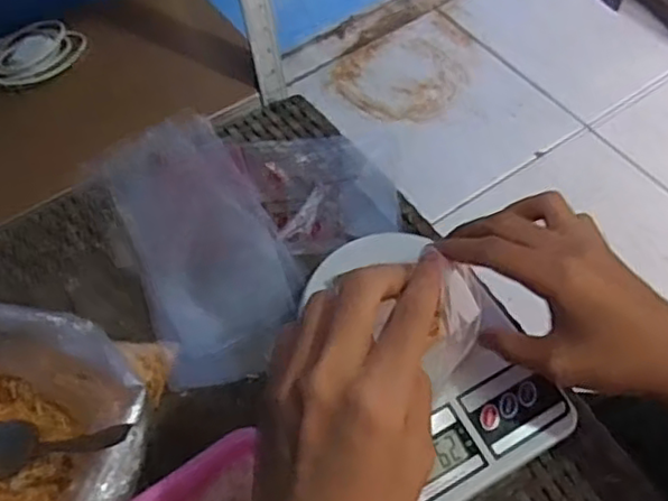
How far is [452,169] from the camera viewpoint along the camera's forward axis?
1.126m

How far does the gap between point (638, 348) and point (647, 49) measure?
101.3 cm

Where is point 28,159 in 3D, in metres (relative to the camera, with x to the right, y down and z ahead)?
(-0.338, -0.101, 0.824)

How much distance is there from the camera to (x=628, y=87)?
3.831ft

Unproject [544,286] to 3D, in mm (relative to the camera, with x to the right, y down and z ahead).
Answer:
(110, 19, 373)

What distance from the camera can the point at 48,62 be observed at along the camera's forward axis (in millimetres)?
879

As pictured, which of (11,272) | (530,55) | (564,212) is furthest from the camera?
(530,55)

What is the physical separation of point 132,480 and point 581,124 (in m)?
0.960

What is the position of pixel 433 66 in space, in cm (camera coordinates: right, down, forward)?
(17.4, -32.2, 126.2)

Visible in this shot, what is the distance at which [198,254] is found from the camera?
1.817 ft

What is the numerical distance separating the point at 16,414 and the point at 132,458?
10.8 centimetres

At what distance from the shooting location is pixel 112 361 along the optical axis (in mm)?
435

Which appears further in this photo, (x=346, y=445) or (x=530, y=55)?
(x=530, y=55)

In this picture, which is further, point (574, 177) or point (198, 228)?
point (574, 177)

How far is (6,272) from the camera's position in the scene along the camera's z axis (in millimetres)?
560

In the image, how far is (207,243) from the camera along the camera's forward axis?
55.8 cm

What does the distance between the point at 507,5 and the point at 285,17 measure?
0.426m

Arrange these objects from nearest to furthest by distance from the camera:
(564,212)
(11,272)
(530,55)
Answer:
1. (564,212)
2. (11,272)
3. (530,55)

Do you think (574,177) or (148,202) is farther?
(574,177)

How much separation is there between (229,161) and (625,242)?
71.9cm

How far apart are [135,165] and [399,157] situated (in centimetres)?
59.9

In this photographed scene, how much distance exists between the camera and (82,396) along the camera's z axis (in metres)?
0.454

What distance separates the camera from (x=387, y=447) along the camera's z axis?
0.273 meters
